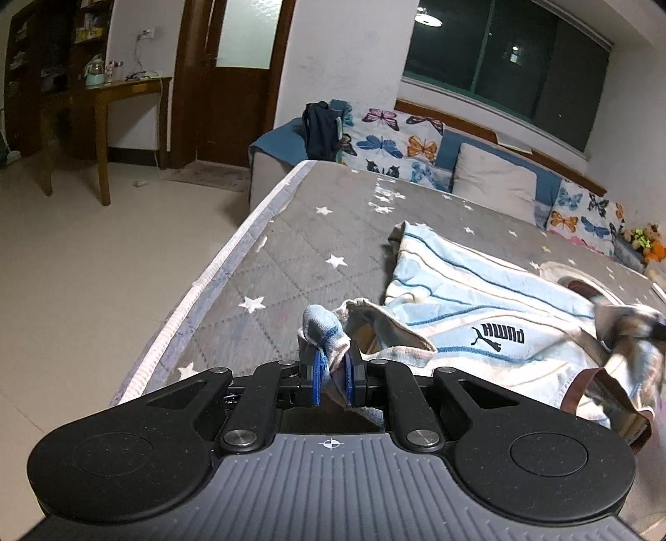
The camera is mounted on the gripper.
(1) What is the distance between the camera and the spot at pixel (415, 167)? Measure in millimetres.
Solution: About 1693 mm.
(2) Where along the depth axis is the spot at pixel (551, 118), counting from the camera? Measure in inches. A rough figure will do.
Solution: About 86 in.
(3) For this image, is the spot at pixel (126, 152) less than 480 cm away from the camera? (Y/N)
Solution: Y.
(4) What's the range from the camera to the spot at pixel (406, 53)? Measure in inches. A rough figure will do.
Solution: About 64 in.
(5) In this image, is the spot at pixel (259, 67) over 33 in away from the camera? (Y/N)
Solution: Y.
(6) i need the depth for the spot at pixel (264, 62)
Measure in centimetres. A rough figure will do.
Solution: About 196 cm.
